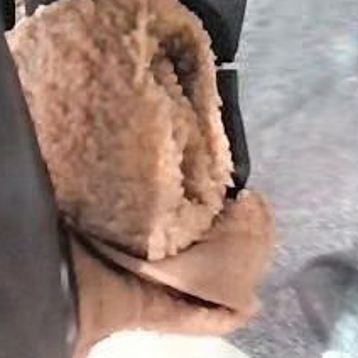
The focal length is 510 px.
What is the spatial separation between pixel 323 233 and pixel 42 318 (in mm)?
462

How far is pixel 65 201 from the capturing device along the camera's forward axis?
0.10 meters

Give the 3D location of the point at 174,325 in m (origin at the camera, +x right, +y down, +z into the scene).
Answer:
(-0.002, 0.029, 0.109)

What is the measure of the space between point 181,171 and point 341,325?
0.48 meters

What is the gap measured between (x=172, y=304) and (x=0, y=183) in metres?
0.05

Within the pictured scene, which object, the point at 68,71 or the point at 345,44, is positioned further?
the point at 345,44

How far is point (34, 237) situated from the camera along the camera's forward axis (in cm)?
8.2

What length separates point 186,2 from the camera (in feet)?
0.34

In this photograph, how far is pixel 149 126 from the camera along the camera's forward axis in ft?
0.32

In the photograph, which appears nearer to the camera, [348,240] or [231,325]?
[231,325]

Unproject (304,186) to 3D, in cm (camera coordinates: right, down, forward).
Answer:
(11.6, 0.4, 52.0)

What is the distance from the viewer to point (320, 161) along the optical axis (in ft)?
1.67

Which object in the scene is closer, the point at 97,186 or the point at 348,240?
the point at 97,186

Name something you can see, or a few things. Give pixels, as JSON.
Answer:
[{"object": "cloth", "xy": [129, 140]}]

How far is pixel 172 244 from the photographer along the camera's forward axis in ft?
0.34

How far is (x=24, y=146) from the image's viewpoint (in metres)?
0.07

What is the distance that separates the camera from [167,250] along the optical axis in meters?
0.10

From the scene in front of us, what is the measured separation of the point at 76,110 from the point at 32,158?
0.02 metres
